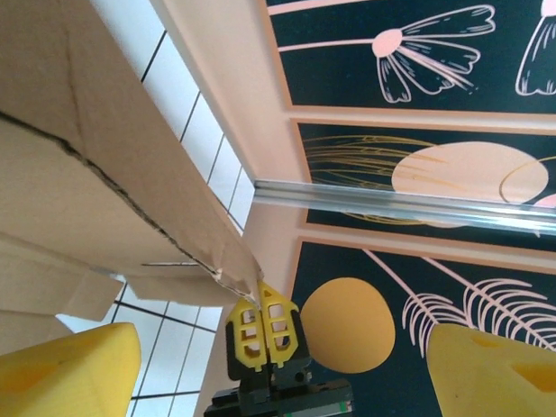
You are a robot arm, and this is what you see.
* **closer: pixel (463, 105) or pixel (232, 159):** pixel (463, 105)
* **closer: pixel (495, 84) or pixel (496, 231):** pixel (495, 84)
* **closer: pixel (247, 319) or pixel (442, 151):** pixel (247, 319)
